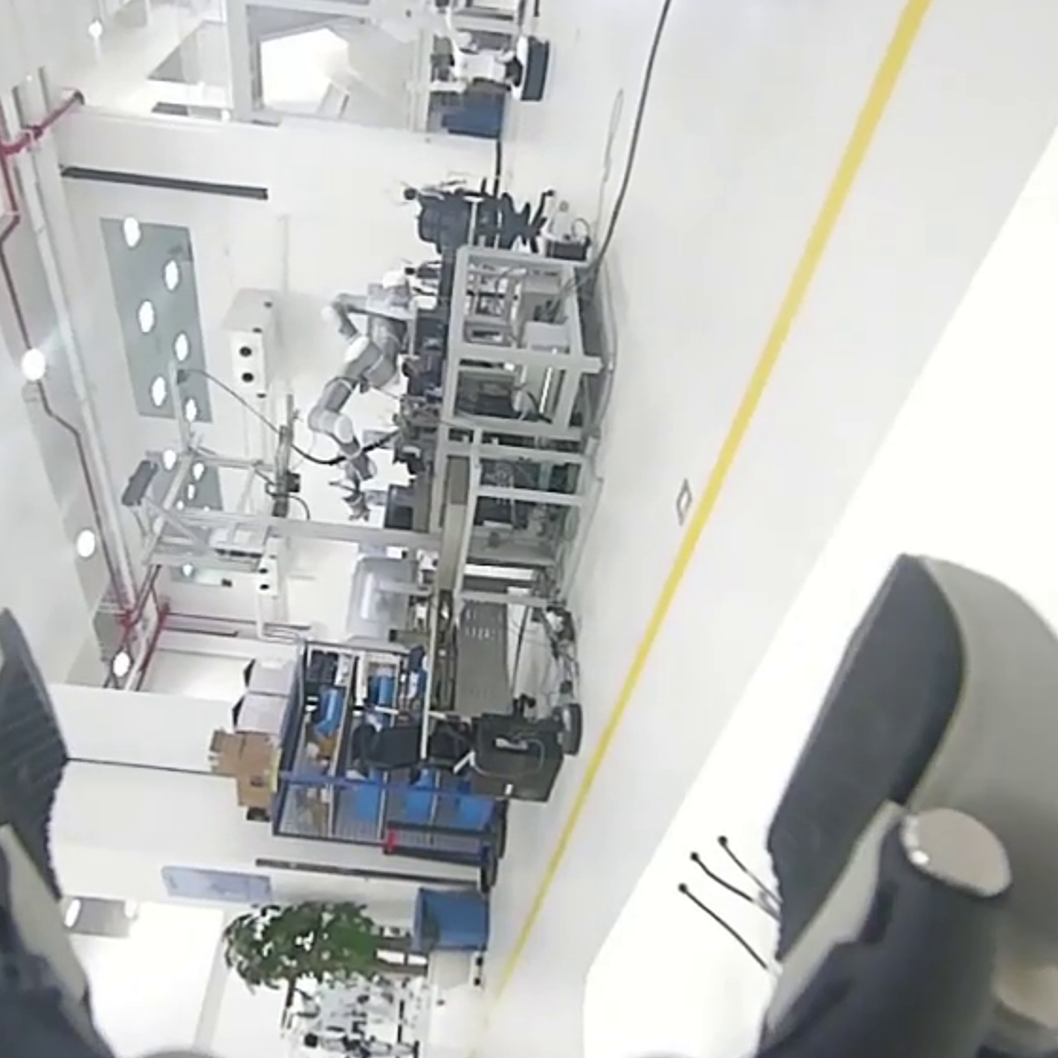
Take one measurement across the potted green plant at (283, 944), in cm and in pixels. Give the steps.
Real size: about 111.5 cm
Opposite edges: (227, 954), (385, 928)
Apparent size = sqrt((385 - 227)^2 + (954 - 928)^2) = 160 px
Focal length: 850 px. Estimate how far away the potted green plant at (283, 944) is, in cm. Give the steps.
Distance from the camera = focal length * real size / apparent size = 850 * 111.5 / 160 = 592.3 cm
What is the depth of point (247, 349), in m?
6.153
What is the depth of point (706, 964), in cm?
56.9
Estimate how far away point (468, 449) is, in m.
4.315
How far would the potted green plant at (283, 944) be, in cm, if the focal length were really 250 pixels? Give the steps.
Distance from the camera = focal length * real size / apparent size = 250 * 111.5 / 160 = 174.2 cm
